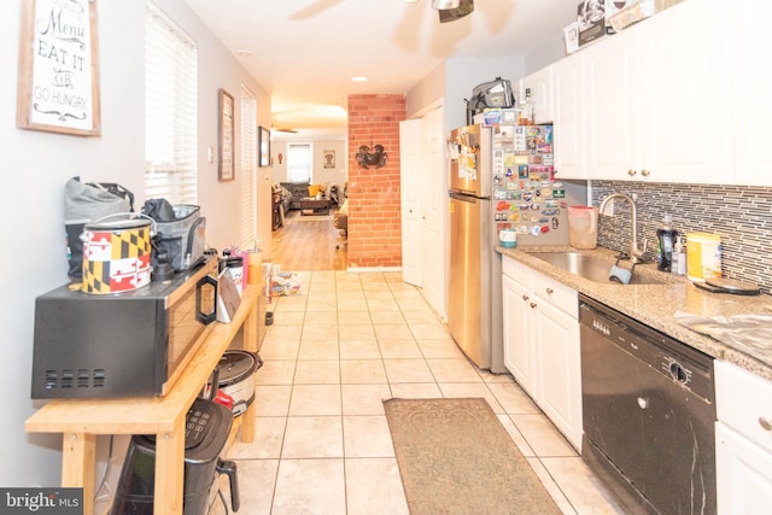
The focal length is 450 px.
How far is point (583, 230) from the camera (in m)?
2.871
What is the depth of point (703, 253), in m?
1.948
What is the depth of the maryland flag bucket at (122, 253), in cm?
122.6
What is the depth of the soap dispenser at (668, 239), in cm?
218.2
